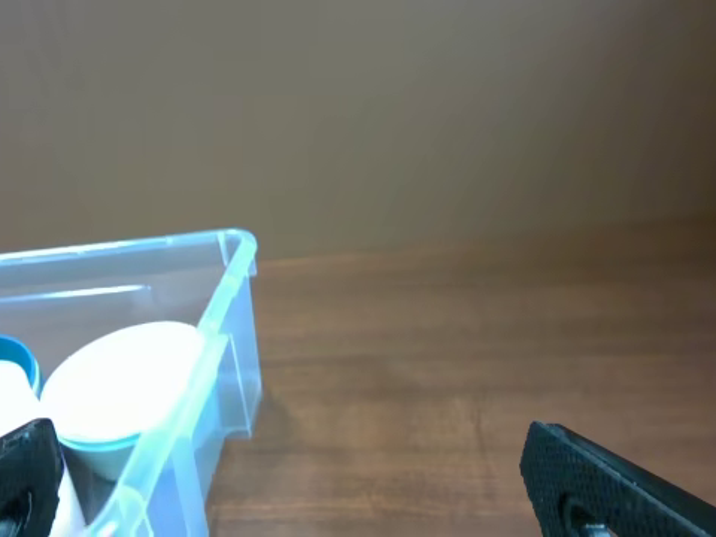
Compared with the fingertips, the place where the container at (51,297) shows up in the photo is higher.
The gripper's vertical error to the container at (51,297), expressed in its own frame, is 127 mm down.
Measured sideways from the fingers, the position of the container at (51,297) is 222 mm to the left.
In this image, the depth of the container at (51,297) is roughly 418 mm.
